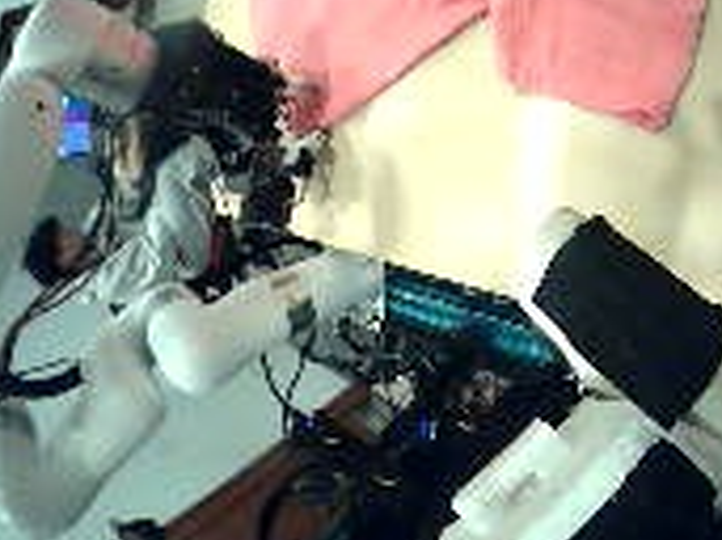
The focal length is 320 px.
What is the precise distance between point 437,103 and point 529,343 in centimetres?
31.6

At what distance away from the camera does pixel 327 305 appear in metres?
0.459

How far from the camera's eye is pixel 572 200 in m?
0.240

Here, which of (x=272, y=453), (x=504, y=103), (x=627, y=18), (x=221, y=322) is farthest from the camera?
(x=272, y=453)

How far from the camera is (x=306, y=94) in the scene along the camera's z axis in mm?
421

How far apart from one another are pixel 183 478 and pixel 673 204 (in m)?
1.945

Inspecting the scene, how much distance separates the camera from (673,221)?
18.0 centimetres

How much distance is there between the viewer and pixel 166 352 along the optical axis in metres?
0.329

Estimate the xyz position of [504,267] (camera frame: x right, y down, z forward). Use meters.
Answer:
(0.150, -0.002, 0.312)

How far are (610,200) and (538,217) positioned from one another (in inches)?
2.75

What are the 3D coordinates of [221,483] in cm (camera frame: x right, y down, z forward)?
(-70.7, 100.6, 131.7)

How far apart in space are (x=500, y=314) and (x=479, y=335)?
0.167 feet

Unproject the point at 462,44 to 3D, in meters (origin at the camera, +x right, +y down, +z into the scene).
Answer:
(0.091, -0.224, 0.259)

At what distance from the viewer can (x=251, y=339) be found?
1.242ft

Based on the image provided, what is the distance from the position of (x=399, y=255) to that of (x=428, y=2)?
302 mm

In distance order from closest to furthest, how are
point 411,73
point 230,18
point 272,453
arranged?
1. point 411,73
2. point 230,18
3. point 272,453

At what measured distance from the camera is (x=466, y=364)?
40.5 centimetres

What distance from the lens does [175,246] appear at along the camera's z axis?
4.602 feet

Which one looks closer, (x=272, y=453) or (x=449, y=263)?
(x=449, y=263)

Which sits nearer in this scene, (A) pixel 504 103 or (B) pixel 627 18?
(B) pixel 627 18

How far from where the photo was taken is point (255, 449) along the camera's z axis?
1517 mm

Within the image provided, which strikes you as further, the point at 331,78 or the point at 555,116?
the point at 331,78

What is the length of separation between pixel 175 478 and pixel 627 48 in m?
2.021
